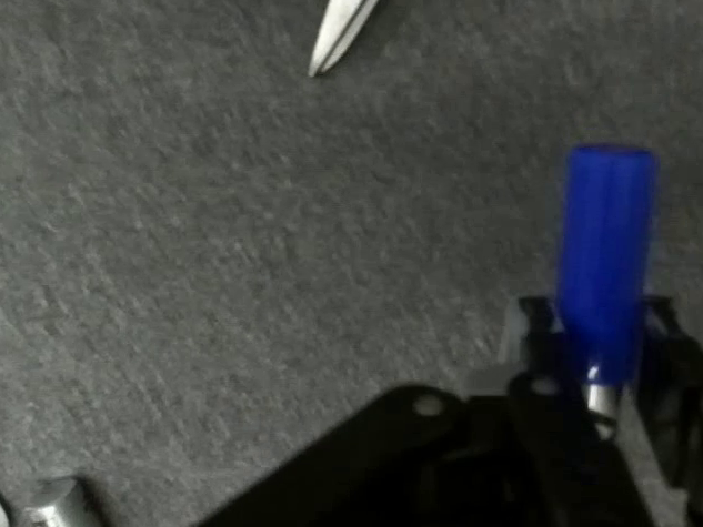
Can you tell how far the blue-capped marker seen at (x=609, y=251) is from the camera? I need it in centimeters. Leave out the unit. 14.9
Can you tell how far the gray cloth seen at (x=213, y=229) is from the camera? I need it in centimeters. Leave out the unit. 20.8
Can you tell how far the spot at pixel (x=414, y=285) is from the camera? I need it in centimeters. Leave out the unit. 20.6
